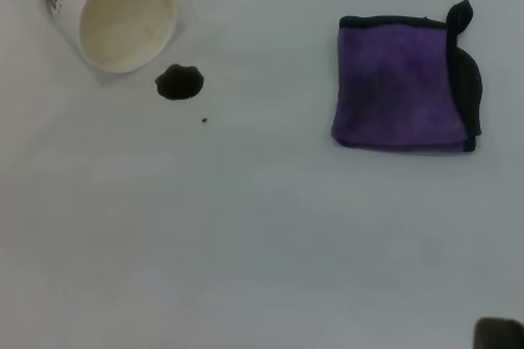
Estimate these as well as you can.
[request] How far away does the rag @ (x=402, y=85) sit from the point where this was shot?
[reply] approx. 58.5 centimetres
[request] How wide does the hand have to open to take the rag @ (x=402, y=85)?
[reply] approx. 10.9 centimetres
